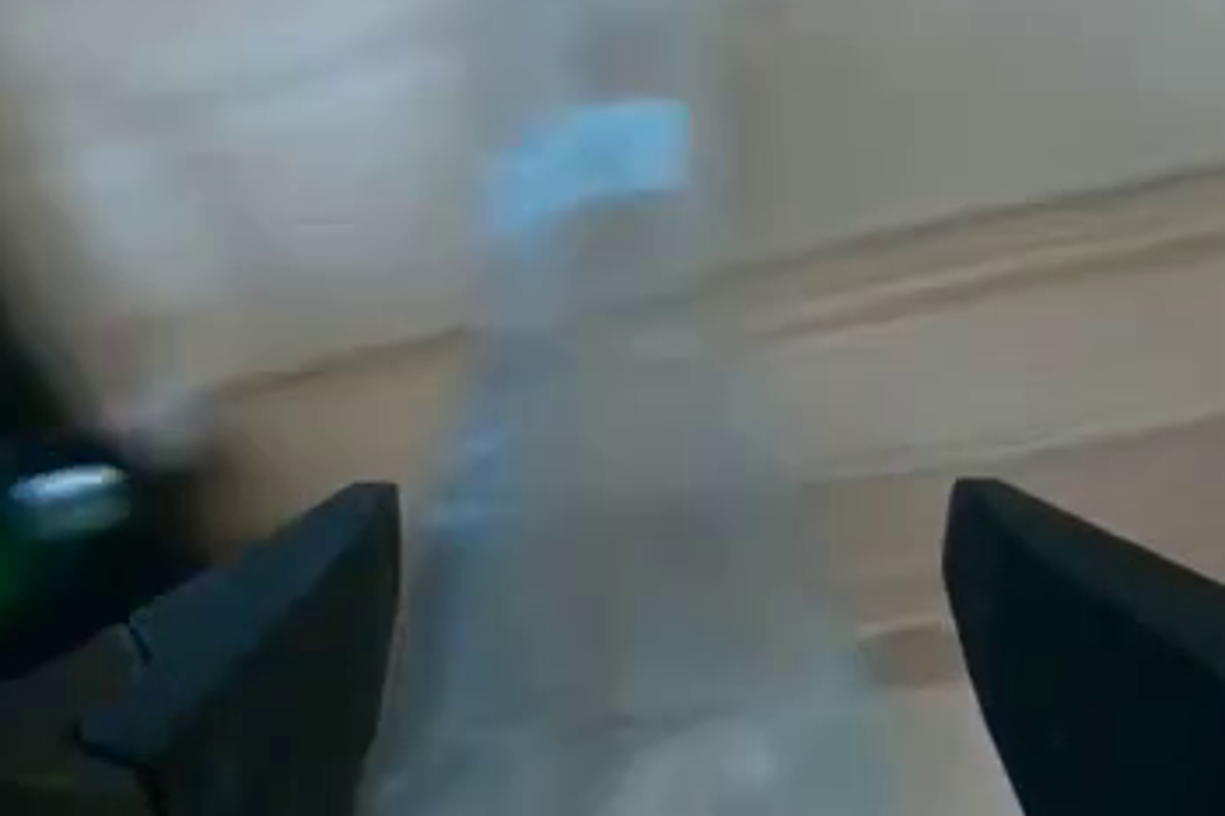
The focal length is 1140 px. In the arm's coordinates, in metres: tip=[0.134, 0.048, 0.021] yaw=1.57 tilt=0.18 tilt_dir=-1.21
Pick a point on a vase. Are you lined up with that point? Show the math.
Vase: at (610, 404)
Spot straight below the gripper: (718, 359)
Gap right in the picture: about -0.015 m
Gap up in the picture: about -0.008 m
Picture right, in the arm's axes = (cos(yaw), sin(yaw)) = (cos(1.57), sin(1.57)) = (0.001, 1.000)
Picture up, in the arm's axes = (-sin(yaw), cos(yaw)) = (-1.000, 0.001)
Move = gap right * picture right + gap up * picture up = -0.015 * (0.001, 1.000) + (-0.008) * (-1.000, 0.001) = (0.008, -0.015) m
Target = tip + move = (0.134, 0.048) + (0.008, -0.015) = (0.142, 0.033) m
Length of the move = sqrt(0.008^2 + (-0.015)^2) = 0.017 m
Lined up (within 0.02 m)? 0.017 < 0.02, so yes
